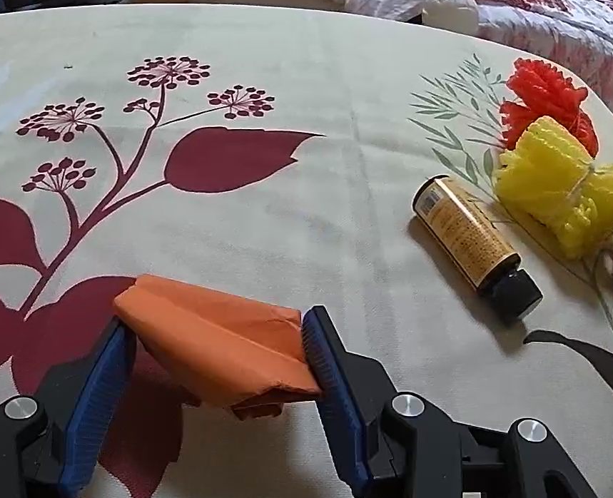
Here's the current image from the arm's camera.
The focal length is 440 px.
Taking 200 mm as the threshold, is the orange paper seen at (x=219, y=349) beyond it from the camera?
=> No
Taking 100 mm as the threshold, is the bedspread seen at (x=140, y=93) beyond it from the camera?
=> Yes
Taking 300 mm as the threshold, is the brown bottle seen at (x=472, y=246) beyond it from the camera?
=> No
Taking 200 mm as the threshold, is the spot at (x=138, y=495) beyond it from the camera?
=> No
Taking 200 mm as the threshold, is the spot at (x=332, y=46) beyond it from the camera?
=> Yes
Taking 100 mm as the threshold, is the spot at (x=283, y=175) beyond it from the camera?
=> Yes
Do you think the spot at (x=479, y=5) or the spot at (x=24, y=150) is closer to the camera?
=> The spot at (x=24, y=150)
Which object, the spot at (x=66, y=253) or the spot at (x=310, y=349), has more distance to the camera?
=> The spot at (x=66, y=253)
